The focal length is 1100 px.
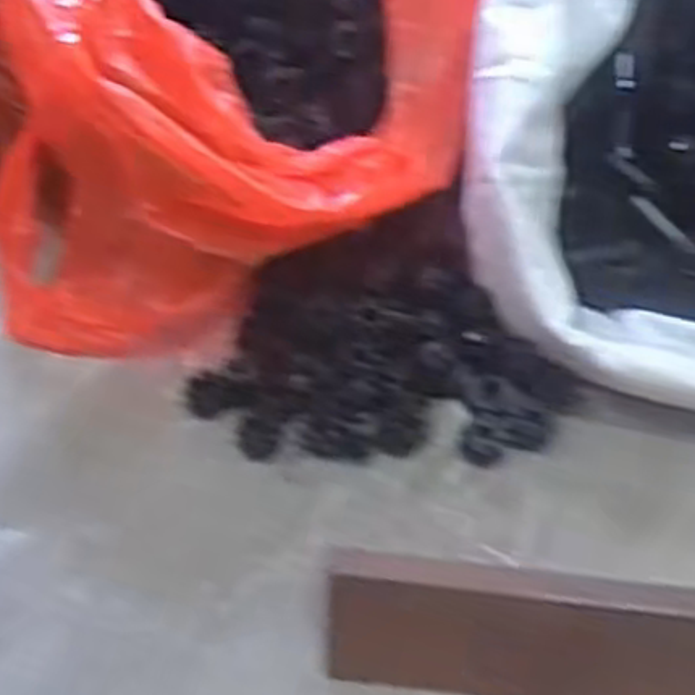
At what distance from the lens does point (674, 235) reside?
1.597 feet

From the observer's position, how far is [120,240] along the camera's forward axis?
46.9 centimetres

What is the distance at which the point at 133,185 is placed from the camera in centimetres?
45.1

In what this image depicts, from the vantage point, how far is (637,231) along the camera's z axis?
0.491 meters

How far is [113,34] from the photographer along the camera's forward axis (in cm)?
44.1

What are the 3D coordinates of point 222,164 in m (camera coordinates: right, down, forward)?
(-0.051, -0.075, 0.444)

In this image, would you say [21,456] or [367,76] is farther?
[367,76]

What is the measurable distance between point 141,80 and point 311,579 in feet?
0.683

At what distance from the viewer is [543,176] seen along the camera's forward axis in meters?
0.462

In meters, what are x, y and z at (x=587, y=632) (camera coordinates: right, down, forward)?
(0.081, 0.097, 0.389)

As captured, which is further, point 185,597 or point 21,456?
point 21,456

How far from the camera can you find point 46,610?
0.398 m

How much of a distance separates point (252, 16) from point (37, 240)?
0.602 ft

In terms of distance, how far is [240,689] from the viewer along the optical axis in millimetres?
383

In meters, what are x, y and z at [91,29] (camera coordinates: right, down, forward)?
(-0.105, -0.130, 0.437)

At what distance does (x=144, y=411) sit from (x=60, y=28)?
161 mm

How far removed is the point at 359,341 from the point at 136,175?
0.382ft

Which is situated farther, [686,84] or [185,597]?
[686,84]

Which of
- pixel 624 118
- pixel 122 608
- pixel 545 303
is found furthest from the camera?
pixel 624 118

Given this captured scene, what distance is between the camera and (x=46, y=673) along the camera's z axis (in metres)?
0.381

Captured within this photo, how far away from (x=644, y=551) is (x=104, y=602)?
20.4 cm

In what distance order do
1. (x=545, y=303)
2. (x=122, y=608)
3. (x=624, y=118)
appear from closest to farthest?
(x=122, y=608) → (x=545, y=303) → (x=624, y=118)

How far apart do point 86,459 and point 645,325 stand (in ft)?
0.777
